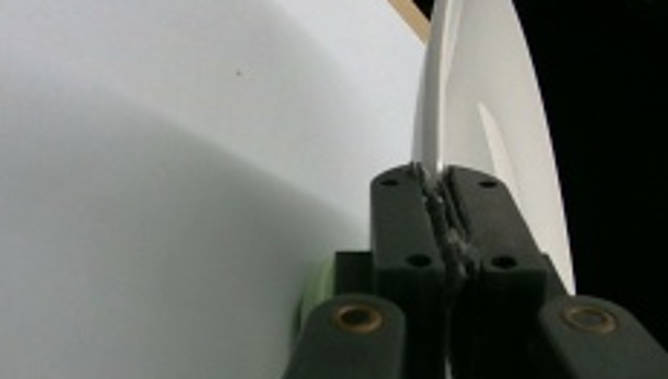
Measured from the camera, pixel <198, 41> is 24 cm away.
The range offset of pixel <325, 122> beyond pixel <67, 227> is 15 cm.
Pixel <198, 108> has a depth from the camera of 23 cm.
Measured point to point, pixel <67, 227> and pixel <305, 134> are 14 cm apart.
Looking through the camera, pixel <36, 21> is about 18 cm away.
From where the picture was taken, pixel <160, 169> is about 21 cm away.
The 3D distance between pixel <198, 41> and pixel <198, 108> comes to 3 cm.
